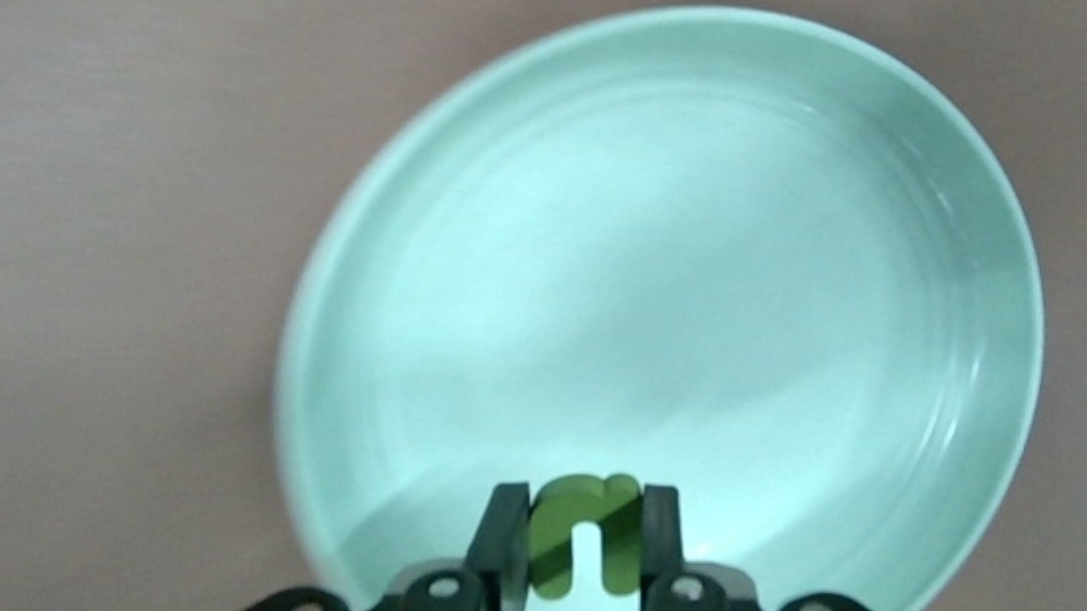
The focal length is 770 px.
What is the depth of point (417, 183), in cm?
17.8
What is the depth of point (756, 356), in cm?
21.8
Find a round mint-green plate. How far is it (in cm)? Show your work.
Location: (699, 250)
Endpoints: (296, 301), (1040, 322)
Size in pixels = √((1040 - 296)² + (322 - 301)²) = 744 px
Actual size ≈ 19.2 cm
Distance = focal length × actual size / size in pixels = 770 × 19.2 / 744 = 19.9 cm
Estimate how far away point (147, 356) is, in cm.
19.1
